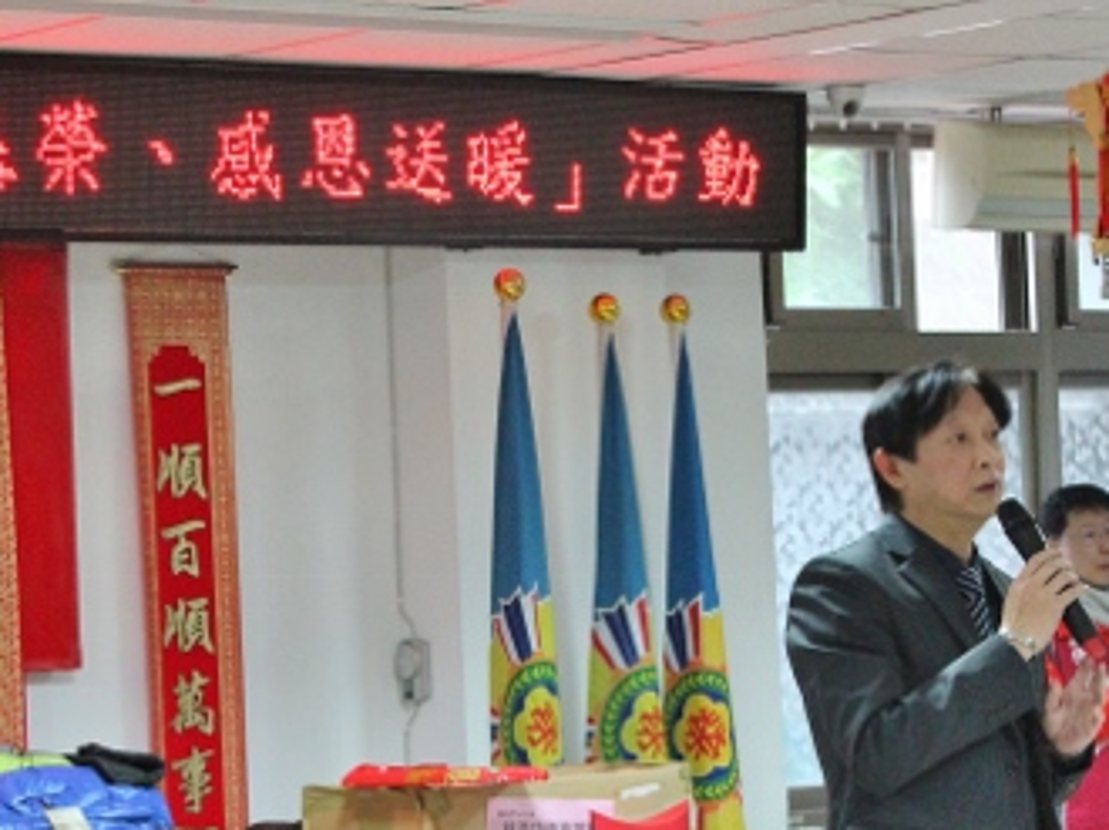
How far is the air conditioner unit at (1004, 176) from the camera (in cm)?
732.4
